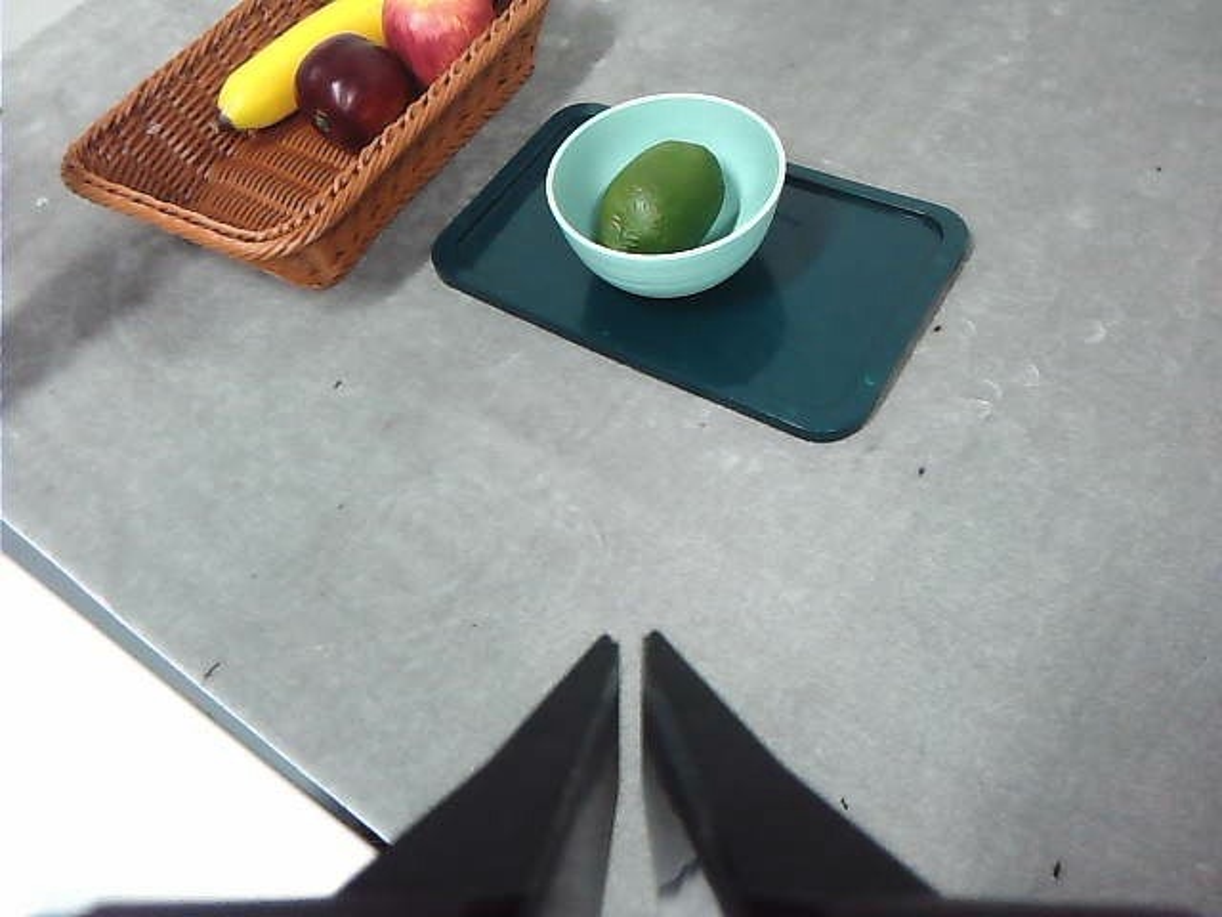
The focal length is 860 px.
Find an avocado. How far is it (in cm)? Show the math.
Pixel: (659, 197)
Edge pixels: (600, 196), (724, 196)
Apparent size = 724 - 600 = 124 px
True size ≈ 6.3 cm
Distance from the camera = focal length × true size / apparent size = 860 × 6.3 / 124 = 43.7 cm
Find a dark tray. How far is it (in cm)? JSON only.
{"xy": [841, 306], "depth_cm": 44.4}
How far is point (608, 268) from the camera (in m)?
0.417
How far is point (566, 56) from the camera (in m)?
0.591
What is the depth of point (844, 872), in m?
0.068
